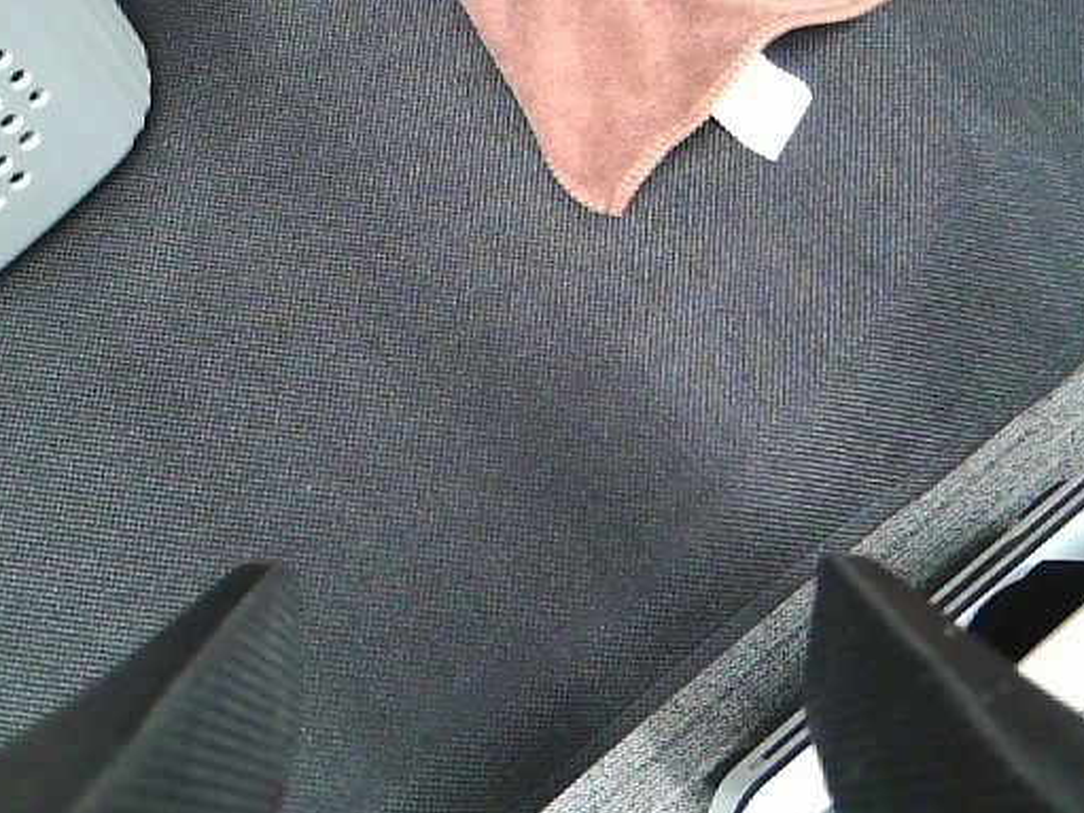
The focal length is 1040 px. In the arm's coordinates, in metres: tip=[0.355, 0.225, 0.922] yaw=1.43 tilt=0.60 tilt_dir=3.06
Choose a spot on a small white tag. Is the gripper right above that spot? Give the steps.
Small white tag: pixel (762, 107)
Spot straight below the gripper: (560, 622)
Gap right in the picture ≈ 0.066 m
Gap up in the picture ≈ 0.165 m
Picture right, in the arm's axes = (cos(yaw), sin(yaw)) = (cos(1.43), sin(1.43)) = (0.140, 0.990)
Picture up, in the arm's axes = (-sin(yaw), cos(yaw)) = (-0.990, 0.140)
Move = gap right * picture right + gap up * picture up = 0.066 * (0.140, 0.990) + 0.165 * (-0.990, 0.140) = (-0.154, 0.088) m
New position = tip + move = (0.355, 0.225) + (-0.154, 0.088) = (0.201, 0.313) m
Distance to move = sqrt((-0.154)^2 + 0.088^2) = 0.177 m
Lined up (within 0.02 m)? 0.177 >= 0.02, so no
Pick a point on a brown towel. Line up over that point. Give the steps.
Brown towel: pixel (618, 7)
Spot straight below the gripper: (560, 622)
Gap right in the picture ≈ 0.018 m
Gap up in the picture ≈ 0.201 m
Picture right, in the arm's axes = (cos(yaw), sin(yaw)) = (cos(1.43), sin(1.43)) = (0.140, 0.990)
Picture up, in the arm's axes = (-sin(yaw), cos(yaw)) = (-0.990, 0.140)
Move = gap right * picture right + gap up * picture up = 0.018 * (0.140, 0.990) + 0.201 * (-0.990, 0.140) = (-0.196, 0.046) m
New position = tip + move = (0.355, 0.225) + (-0.196, 0.046) = (0.159, 0.271) m
Distance to move = sqrt((-0.196)^2 + 0.046^2) = 0.201 m
Already lined up (within 0.02 m)? 0.201 >= 0.02, so no
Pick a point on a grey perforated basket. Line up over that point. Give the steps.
Grey perforated basket: pixel (9, 56)
Spot straight below the gripper: (560, 622)
Gap right in the picture ≈ -0.144 m
Gap up in the picture ≈ 0.143 m
Picture right, in the arm's axes = (cos(yaw), sin(yaw)) = (cos(1.43), sin(1.43)) = (0.140, 0.990)
Picture up, in the arm's axes = (-sin(yaw), cos(yaw)) = (-0.990, 0.140)
Move = gap right * picture right + gap up * picture up = -0.144 * (0.140, 0.990) + 0.143 * (-0.990, 0.140) = (-0.162, -0.123) m
New position = tip + move = (0.355, 0.225) + (-0.162, -0.123) = (0.193, 0.102) m
Distance to move = sqrt((-0.162)^2 + (-0.123)^2) = 0.203 m
Already lined up (within 0.02 m)? 0.203 >= 0.02, so no
